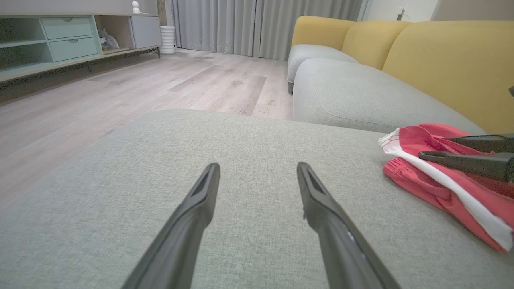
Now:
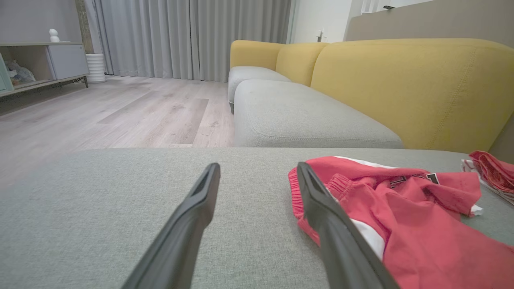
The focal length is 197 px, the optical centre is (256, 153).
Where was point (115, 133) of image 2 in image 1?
[183, 101]
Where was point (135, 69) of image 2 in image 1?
[200, 43]
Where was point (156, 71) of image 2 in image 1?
[219, 46]
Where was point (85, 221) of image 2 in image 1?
[189, 164]
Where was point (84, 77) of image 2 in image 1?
[157, 48]
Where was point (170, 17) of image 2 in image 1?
out of view
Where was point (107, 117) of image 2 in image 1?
[175, 86]
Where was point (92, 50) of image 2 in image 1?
[165, 23]
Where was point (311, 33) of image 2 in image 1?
[389, 10]
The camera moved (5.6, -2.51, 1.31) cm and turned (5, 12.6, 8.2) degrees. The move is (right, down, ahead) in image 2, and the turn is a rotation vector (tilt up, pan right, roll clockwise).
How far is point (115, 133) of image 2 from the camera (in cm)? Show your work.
Same point in image 1: (183, 101)
Lens distortion: small
With the camera's turn undone = (183, 101) rotated by (-5, -12.6, -8.2) degrees = (124, 129)
Parallax in x = 124 - 115 = 9 px, too small to triangulate
Depth by eye ~ 124.6 cm
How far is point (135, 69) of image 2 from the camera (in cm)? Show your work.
Same point in image 1: (200, 43)
Lens distortion: small
With the camera's turn undone = (200, 43) rotated by (-5, -12.6, -8.2) degrees = (138, 68)
Parallax in x = 138 - 135 = 3 px, too small to triangulate
Depth by eye ~ 314.3 cm
